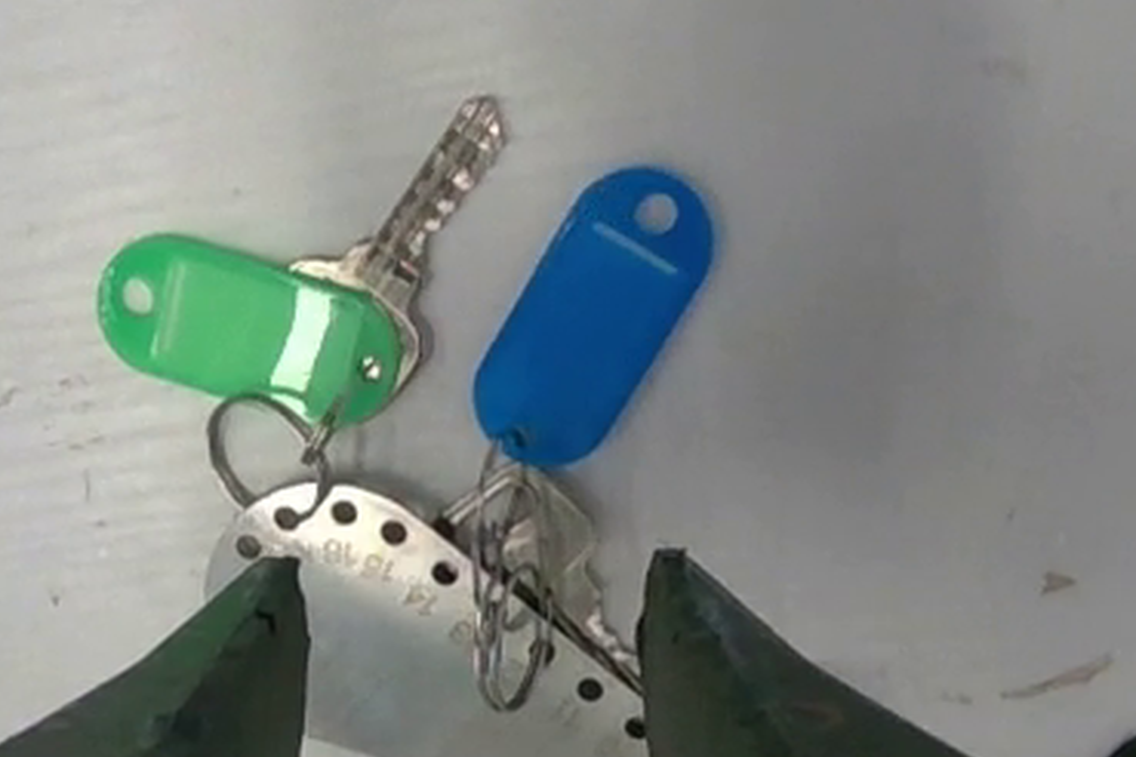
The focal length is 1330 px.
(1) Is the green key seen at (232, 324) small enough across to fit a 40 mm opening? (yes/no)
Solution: yes
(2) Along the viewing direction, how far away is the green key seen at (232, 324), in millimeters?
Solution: about 205 mm
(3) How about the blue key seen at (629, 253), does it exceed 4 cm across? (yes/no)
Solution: no
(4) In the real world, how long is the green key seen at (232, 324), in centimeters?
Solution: about 4.9 cm
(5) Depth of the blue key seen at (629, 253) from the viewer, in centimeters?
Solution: about 19.5 cm
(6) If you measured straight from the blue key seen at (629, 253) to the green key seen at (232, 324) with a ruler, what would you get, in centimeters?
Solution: about 6.2 cm
